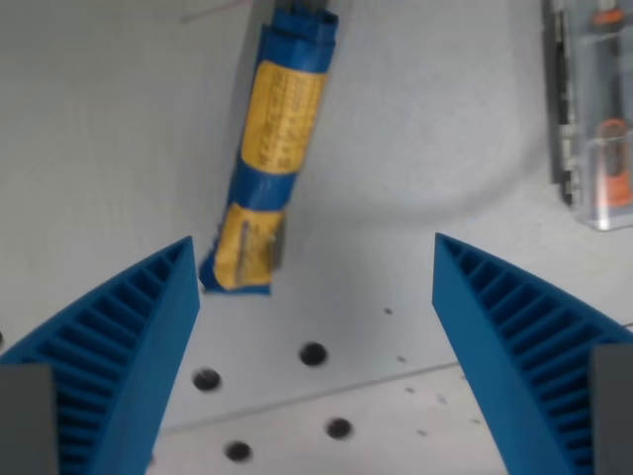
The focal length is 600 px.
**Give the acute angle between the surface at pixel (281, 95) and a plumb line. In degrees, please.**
73

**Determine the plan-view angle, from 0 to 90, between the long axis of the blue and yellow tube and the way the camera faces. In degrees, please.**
17

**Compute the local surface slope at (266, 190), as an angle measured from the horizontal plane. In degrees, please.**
6

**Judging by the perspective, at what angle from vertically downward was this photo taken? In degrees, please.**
25

